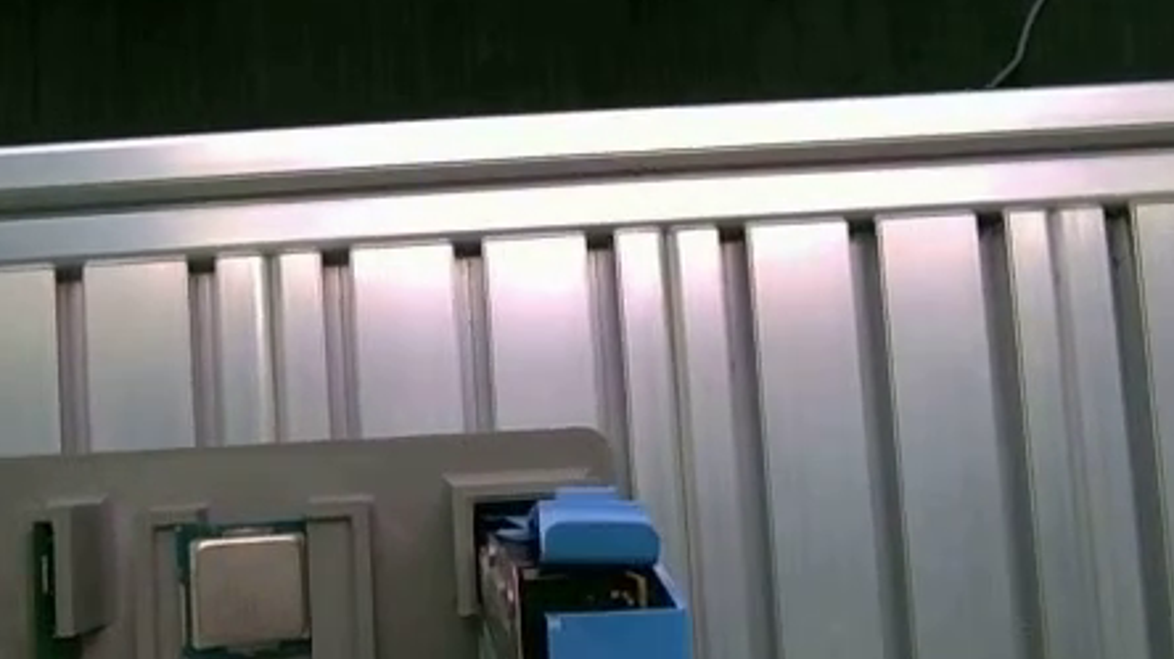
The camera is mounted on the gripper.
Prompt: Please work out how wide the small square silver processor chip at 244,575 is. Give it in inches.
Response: Roughly 1.2 inches.

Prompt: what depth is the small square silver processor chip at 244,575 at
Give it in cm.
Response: Roughly 28.4 centimeters.

